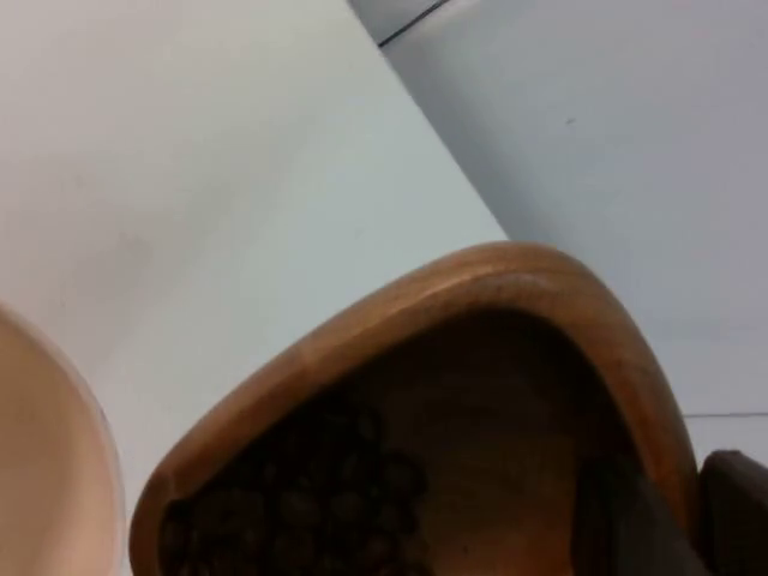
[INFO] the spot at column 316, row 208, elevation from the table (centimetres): 0.0
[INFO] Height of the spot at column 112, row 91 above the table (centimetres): 0.0
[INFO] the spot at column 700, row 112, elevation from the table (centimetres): 15.6
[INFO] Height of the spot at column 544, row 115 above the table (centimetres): 6.0
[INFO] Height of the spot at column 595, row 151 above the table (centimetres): 8.0
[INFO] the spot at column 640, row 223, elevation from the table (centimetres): 8.0
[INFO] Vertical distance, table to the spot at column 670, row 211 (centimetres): 10.5
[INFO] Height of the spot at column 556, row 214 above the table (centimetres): 2.1
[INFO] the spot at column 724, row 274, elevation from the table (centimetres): 11.6
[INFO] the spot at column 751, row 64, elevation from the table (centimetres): 19.5
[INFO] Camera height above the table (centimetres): 37.1
